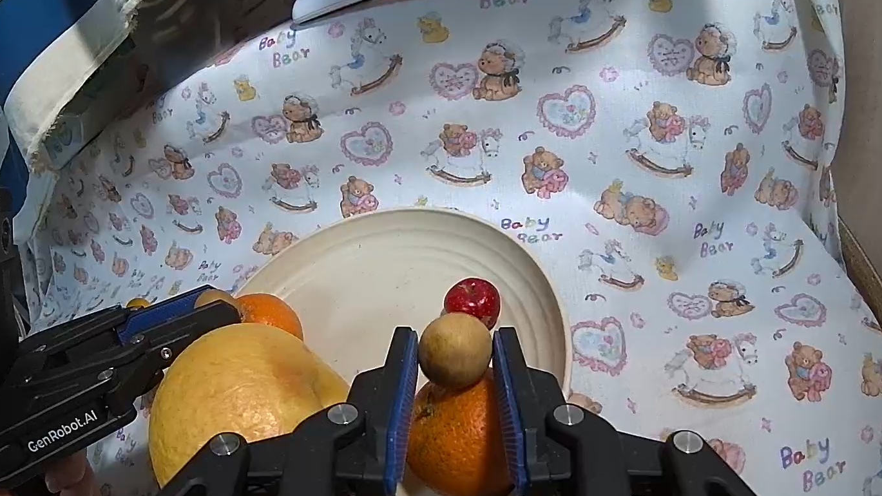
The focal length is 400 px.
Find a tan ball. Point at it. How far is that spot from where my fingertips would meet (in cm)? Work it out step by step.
Where the fingertips would meet: pixel (458, 345), depth ~ 12.9 cm
Tan ball: pixel (455, 351), depth ~ 11.0 cm
Forward = object depth - fingertip depth = 11.0 - 12.9 = -1.9 cm
Right of the fingertips ~ -0.1 cm
Down from the fingertips ~ -0.4 cm
Total distance = sqrt(forward**2 + right**2 + down**2) = sqrt((-1.9)**2 + (-0.1)**2 + (-0.4)**2) = 1.9 cm
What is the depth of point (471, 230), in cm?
21.2
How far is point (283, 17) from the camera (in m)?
0.271
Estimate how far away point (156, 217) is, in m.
0.313
